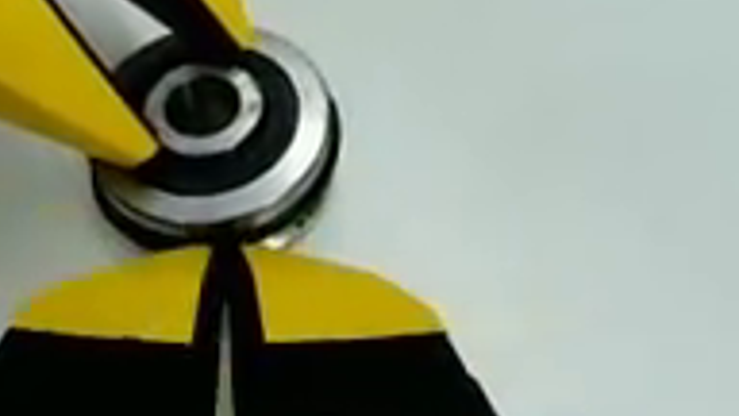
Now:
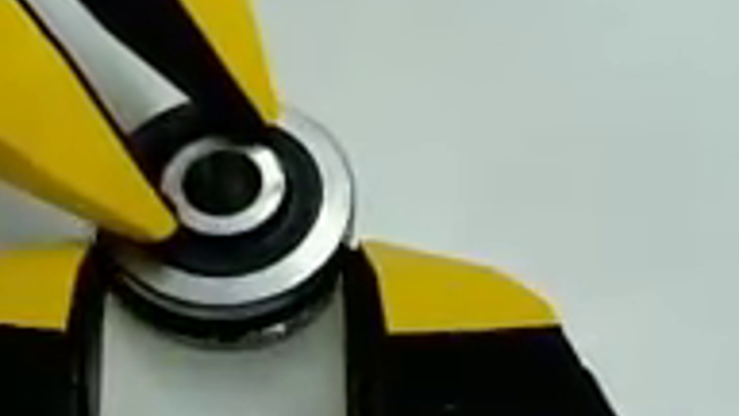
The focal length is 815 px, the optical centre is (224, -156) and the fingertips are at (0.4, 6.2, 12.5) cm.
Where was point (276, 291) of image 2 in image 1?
[257, 206]
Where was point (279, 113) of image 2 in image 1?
[253, 37]
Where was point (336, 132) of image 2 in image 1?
[308, 51]
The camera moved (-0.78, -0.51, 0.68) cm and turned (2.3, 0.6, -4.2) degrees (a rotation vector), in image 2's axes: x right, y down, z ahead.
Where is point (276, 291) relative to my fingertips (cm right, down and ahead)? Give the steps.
Same point in image 1: (257, 206)
Lens distortion: noticeable, but triangulation still works here
Corrected for the turn = (257, 206) rotated by (-2.3, -0.6, 4.2) degrees = (221, 247)
Shift in x = 221 − 276 = -55 px
Pixels from centre = 221 − 224 = -3 px
Depth = (focal length × move right − pixels from centre × move ahead) ÷ shift = (815 × (-0.78) − (-3) × 0.68) ÷ (-55) = (-635.7 − (-2.04)) ÷ (-55) = -633.66 ÷ (-55) = 11.5 cm
Right of the camera ≈ 0.8 cm
Down from the camera ≈ 7.1 cm
From the fingertips = (right, down, depth) − fingertips = (0.8, 7.1, 11.5) − (0.4, 6.2, 12.5) = (0.4, 0.9, -1.0) cm
Would the fingertips close on that exact spot? yes
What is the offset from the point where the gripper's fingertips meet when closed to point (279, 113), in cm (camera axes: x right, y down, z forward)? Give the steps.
Same point in image 1: (253, 37)
Lens distortion: small
Corrected for the turn = (253, 37) rotated by (-2.3, -0.6, 4.2) degrees = (229, 73)
Shift in x = 229 − 279 = -50 px
Pixels from centre = 229 − 224 = 5 px
Depth = (focal length × move right − pixels from centre × move ahead) ÷ shift = (815 × (-0.78) − 5 × 0.68) ÷ (-50) = (-635.7 − 3.4) ÷ (-50) = -639.1 ÷ (-50) = 12.8 cm
Right of the camera ≈ 0.9 cm
Down from the camera ≈ 4.4 cm
From the fingertips = (right, down, depth) − fingertips = (0.9, 4.4, 12.8) − (0.4, 6.2, 12.5) = (0.5, -1.8, 0.3) cm
Would the fingertips close on that exact spot? maybe
